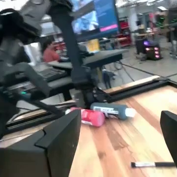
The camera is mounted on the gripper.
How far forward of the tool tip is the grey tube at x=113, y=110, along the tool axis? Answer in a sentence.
Projected onto the approach axis, the distance from the fingertips to the grey tube at x=113, y=110 comes to 376 mm.

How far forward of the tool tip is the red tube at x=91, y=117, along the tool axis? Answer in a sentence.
Projected onto the approach axis, the distance from the fingertips to the red tube at x=91, y=117 comes to 357 mm.

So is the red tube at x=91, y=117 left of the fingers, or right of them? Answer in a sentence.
From the hand's current position, the red tube at x=91, y=117 is to the left.

